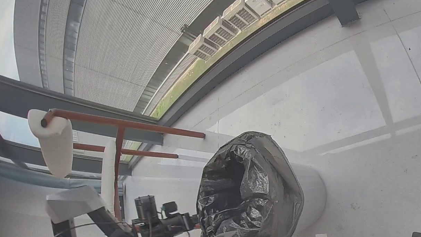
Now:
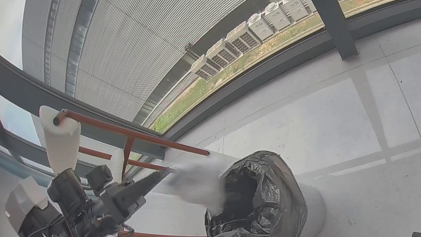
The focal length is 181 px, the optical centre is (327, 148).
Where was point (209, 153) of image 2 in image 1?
[205, 136]
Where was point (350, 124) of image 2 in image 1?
[352, 98]
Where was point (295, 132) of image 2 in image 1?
[292, 108]
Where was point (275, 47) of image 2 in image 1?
[271, 18]
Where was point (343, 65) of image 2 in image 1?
[343, 31]
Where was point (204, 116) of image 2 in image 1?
[198, 97]
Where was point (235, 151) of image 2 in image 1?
[230, 131]
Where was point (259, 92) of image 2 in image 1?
[253, 67]
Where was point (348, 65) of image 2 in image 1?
[348, 31]
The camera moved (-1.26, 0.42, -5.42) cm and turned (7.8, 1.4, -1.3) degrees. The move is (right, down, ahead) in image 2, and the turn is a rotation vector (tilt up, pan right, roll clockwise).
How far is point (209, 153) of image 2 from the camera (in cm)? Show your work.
Same point in image 1: (205, 136)
Lens distortion: too large to triangulate
Depth by eye ≈ 81.5 cm
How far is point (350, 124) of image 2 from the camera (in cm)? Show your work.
Same point in image 1: (352, 98)
Lens distortion: small
With the camera's turn undone = (352, 98) rotated by (-7.8, -1.4, 1.3) degrees = (348, 124)
Disparity in x = 348 − 350 = -2 px, too small to triangulate
Depth by eye ≈ 55.7 cm
